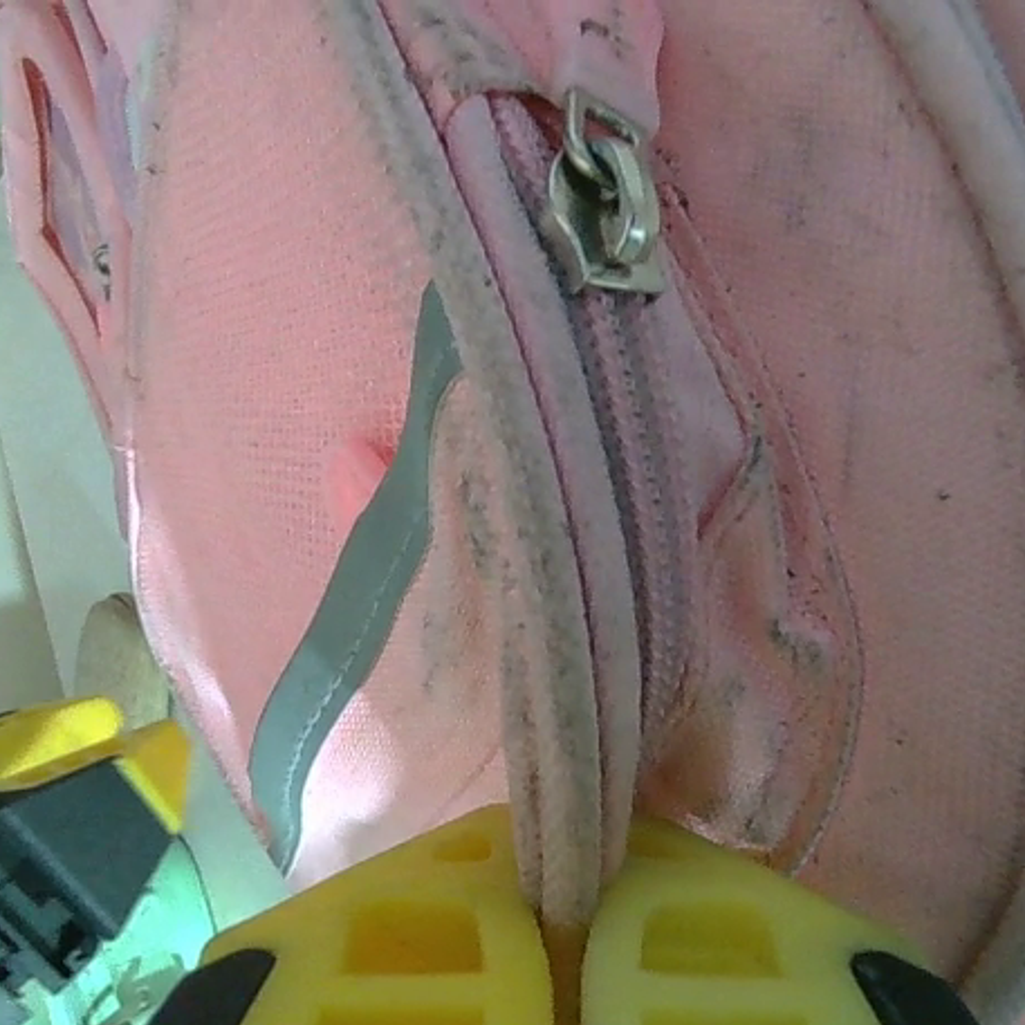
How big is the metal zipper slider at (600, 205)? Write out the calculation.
True size ≈ 1.6 cm
Opposite edges: (593, 100), (606, 288)
Apparent size = √((606 − 593)² + (288 − 100)²) = 188 px
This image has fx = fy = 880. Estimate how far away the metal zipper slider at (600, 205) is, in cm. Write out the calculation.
Distance = focal length × true size / apparent size = 880 × 1.6 / 188 = 7.5 cm
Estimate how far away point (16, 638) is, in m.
0.668
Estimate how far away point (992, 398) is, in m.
0.084
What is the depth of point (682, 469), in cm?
7.7
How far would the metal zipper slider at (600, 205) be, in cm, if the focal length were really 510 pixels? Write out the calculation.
Distance = focal length × true size / apparent size = 510 × 1.6 / 188 = 4.3 cm
